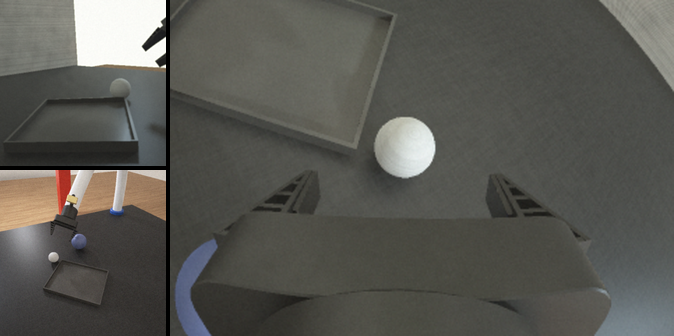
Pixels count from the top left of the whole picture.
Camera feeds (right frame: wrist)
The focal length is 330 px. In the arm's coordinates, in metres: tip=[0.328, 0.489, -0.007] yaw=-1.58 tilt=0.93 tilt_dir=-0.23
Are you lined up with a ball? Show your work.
Ball: at (405, 147)
Where the gripper would land if lowered vertically: (365, 227)
Gap right in the image: about 0.014 m
Gap up in the image: about 0.042 m
Image right, in the arm's axes = (cos(yaw), sin(yaw)) = (cos(-1.58), sin(-1.58)) = (-0.009, -1.000)
Image up, in the arm's axes = (-sin(yaw), cos(yaw)) = (1.000, -0.009)
Move = gap right * image right + gap up * image up = 0.014 * (-0.009, -1.000) + 0.042 * (1.000, -0.009) = (0.042, -0.014) m
New position = tip + move = (0.328, 0.489) + (0.042, -0.014) = (0.370, 0.475) m
Distance to move = sqrt(0.042^2 + (-0.014)^2) = 0.044 m
Lined up (within 0.02 m)? 0.044 >= 0.02, so no
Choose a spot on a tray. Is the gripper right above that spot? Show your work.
Tray: at (272, 56)
Where the gripper would land if lowered vertically: (365, 227)
Gap right in the image: about -0.085 m
Gap up in the image: about 0.122 m
Image right, in the arm's axes = (cos(yaw), sin(yaw)) = (cos(-1.58), sin(-1.58)) = (-0.009, -1.000)
Image up, in the arm's axes = (-sin(yaw), cos(yaw)) = (1.000, -0.009)
Move = gap right * image right + gap up * image up = -0.085 * (-0.009, -1.000) + 0.122 * (1.000, -0.009) = (0.123, 0.084) m
New position = tip + move = (0.328, 0.489) + (0.123, 0.084) = (0.451, 0.573) m
Distance to move = sqrt(0.123^2 + 0.084^2) = 0.149 m
Lined up (within 0.02 m)? 0.149 >= 0.02, so no
